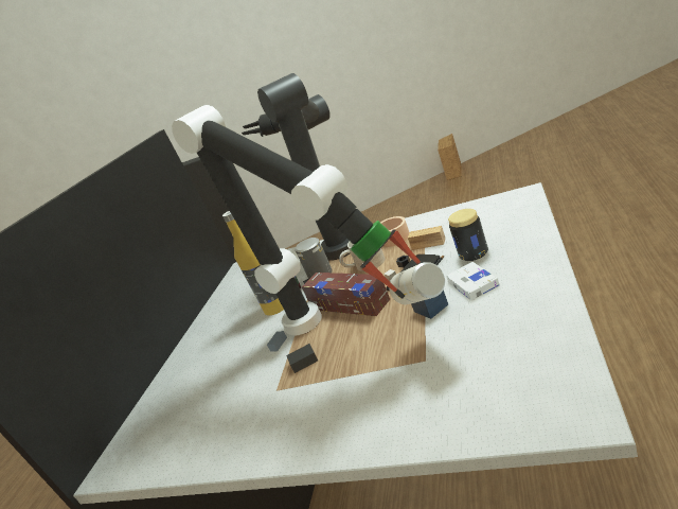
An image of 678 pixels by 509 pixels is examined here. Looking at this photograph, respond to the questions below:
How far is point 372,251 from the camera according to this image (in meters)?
0.96

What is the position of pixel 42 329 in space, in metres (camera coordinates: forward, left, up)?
(1.093, 0.625, -0.158)

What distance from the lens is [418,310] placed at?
114.9cm

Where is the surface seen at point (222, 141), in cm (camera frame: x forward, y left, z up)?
(104.3, 23.4, 22.7)

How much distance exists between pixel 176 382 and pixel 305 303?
1.256 ft

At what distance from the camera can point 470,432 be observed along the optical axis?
83.3cm

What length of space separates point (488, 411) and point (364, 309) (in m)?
0.43

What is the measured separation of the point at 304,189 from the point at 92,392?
0.70m

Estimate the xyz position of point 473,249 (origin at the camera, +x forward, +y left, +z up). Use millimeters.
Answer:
(1248, -323, 11)

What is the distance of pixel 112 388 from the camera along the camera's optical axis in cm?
122.6

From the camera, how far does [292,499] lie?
1.85 metres

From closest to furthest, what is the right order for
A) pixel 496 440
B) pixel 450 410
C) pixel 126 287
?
1. pixel 496 440
2. pixel 450 410
3. pixel 126 287

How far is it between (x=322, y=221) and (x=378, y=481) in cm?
104.3

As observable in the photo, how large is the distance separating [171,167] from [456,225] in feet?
3.04

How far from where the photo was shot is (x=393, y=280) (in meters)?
1.03

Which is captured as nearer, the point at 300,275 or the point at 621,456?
the point at 621,456

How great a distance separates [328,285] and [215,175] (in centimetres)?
37.9

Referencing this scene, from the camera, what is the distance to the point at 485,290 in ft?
3.72

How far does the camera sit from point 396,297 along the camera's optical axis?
102.3cm

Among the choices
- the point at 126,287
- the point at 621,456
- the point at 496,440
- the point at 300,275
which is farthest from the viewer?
the point at 300,275

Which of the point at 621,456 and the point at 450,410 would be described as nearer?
the point at 621,456

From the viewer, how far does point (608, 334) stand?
212.3 cm
